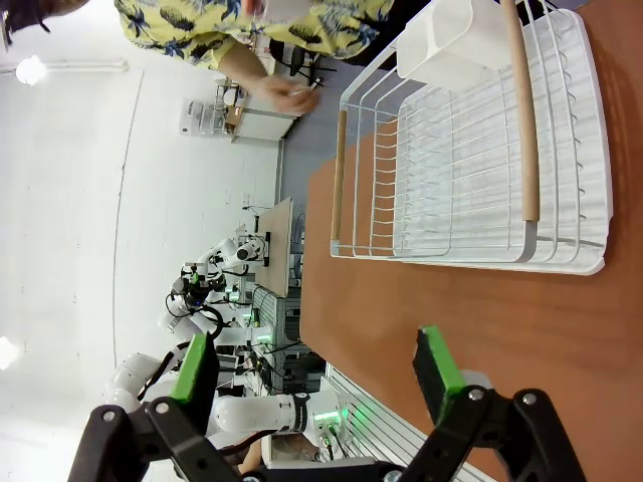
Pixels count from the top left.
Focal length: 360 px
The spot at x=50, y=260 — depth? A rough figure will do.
Approx. 438 cm.

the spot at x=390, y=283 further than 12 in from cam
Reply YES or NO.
YES.

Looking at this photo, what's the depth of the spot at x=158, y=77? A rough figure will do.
Approx. 484 cm.

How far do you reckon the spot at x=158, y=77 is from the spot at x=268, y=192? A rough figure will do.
Approx. 260 cm.

